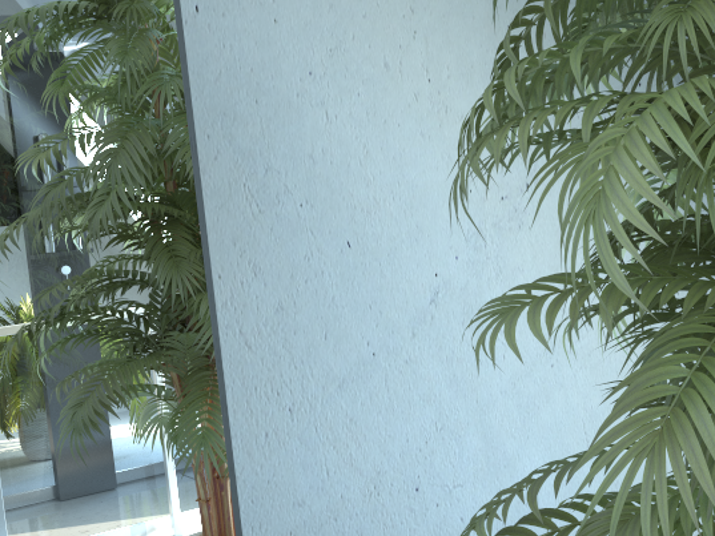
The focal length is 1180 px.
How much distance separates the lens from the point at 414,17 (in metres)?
2.41

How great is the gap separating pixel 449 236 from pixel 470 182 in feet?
0.41

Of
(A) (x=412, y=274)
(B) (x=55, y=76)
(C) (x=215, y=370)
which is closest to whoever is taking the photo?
(B) (x=55, y=76)

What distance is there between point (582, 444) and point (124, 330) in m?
1.07

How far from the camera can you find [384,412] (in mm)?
2369

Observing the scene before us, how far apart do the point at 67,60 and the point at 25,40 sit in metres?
0.07

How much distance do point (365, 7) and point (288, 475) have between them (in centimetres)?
93

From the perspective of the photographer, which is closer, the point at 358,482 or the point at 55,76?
the point at 55,76

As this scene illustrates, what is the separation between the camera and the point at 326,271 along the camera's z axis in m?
2.31

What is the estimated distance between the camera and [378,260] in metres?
2.36

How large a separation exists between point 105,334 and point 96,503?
0.29 meters

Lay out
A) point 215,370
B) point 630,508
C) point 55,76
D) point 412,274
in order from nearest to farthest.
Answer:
point 630,508
point 55,76
point 215,370
point 412,274

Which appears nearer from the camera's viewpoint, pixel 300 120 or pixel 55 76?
pixel 55 76

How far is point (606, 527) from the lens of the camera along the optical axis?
1297 mm

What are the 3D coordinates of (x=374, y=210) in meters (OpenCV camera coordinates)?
(0.04, -0.11, 2.36)

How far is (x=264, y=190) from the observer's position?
2.24m

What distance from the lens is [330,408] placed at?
2311 mm

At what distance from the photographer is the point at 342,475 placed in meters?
2.32

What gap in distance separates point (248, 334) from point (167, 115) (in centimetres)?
43

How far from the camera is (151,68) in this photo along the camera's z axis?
2.15m

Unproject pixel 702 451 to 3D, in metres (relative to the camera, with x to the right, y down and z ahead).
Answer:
(0.33, 0.18, 1.13)

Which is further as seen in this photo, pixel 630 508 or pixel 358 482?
pixel 358 482

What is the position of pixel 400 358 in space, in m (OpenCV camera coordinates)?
(0.09, 0.18, 2.39)
